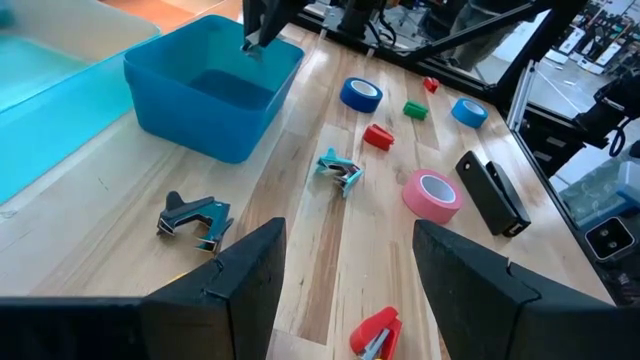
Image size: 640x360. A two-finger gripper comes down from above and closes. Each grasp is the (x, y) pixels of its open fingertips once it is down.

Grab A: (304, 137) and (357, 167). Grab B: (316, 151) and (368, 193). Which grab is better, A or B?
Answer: B

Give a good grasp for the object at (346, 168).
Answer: [[307, 163], [364, 191]]

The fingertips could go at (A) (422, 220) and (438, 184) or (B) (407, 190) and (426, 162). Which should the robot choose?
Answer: A

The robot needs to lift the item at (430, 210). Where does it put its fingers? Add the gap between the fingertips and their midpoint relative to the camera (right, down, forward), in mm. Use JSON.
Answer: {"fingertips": [[398, 178], [460, 222]], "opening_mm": 83, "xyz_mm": [121, 19, 367]}

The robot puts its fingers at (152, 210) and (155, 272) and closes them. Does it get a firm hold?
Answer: No

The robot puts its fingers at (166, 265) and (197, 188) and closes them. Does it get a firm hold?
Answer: Yes

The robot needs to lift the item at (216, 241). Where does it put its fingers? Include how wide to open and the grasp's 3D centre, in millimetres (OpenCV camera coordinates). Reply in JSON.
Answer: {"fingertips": [[144, 220], [241, 226]], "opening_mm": 69, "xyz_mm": [-96, 31, 245]}

